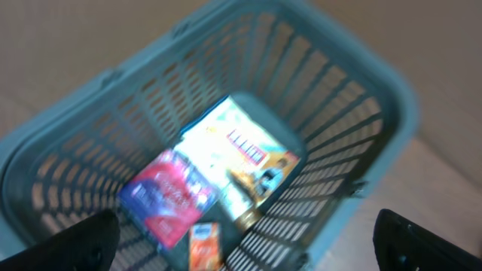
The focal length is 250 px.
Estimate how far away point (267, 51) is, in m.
0.422
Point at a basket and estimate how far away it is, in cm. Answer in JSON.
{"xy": [263, 49], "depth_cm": 42.2}
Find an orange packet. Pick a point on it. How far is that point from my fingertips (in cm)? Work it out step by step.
Where the fingertips would meet: at (239, 222), depth ≈ 9.5 cm
Orange packet: at (205, 255), depth ≈ 41.4 cm
Forward = object depth - fingertip depth = 41.4 - 9.5 = 31.9 cm
Right of the fingertips ≈ -6.1 cm
Down from the fingertips ≈ 17.0 cm
Straight-line distance = sqrt(forward^2 + right^2 + down^2) = sqrt(31.9^2 + (-6.1)^2 + 17.0^2) = 36.7 cm
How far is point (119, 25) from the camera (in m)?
0.612
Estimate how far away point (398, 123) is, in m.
0.293
